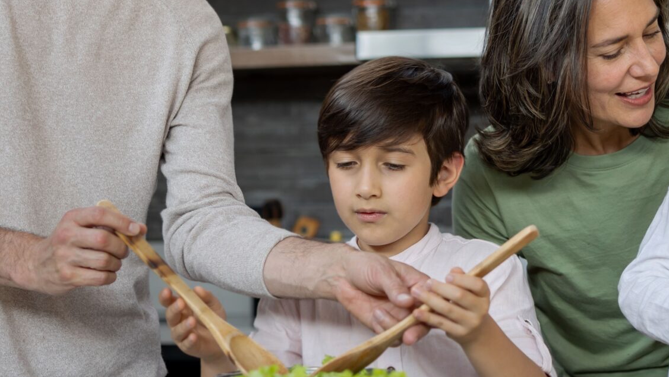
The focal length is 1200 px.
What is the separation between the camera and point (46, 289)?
1.40 m

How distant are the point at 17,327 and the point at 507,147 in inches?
30.1

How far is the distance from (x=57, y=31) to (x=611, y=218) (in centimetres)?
87

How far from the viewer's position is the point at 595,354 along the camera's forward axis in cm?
186

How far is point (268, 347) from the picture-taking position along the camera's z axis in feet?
5.68

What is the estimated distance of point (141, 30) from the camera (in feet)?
5.61

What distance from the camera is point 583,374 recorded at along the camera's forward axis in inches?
73.1

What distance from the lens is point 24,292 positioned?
1.60 meters

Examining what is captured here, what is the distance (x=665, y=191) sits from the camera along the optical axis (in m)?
1.87

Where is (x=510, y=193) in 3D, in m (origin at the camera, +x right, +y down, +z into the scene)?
(0.28, 0.01, 1.88)

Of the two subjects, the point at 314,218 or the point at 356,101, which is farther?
the point at 314,218

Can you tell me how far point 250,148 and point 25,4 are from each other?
265 centimetres

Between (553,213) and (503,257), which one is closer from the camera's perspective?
(503,257)

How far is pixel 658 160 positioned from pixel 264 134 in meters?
2.54

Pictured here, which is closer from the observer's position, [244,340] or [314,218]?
[244,340]

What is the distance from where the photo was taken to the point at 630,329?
184 cm

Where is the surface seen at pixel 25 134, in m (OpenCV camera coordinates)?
(-0.41, -0.07, 1.62)

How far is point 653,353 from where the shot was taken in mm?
1839

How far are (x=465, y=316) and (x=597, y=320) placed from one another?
24.2 inches

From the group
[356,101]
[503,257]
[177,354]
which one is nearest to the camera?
[503,257]

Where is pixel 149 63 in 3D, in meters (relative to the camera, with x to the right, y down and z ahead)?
(-0.26, -0.18, 1.70)

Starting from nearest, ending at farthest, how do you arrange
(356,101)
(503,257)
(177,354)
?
(503,257) → (356,101) → (177,354)

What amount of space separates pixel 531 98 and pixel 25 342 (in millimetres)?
800
